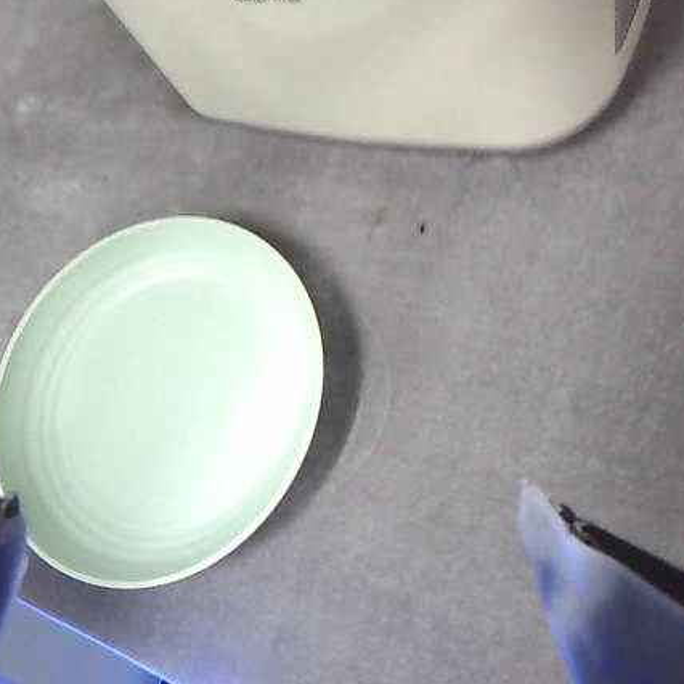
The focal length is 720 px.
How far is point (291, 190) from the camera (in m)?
0.406
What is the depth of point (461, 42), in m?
0.283
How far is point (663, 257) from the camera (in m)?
0.319
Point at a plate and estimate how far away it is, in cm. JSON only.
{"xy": [154, 394], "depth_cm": 39.5}
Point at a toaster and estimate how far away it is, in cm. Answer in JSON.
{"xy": [399, 73], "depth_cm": 31.2}
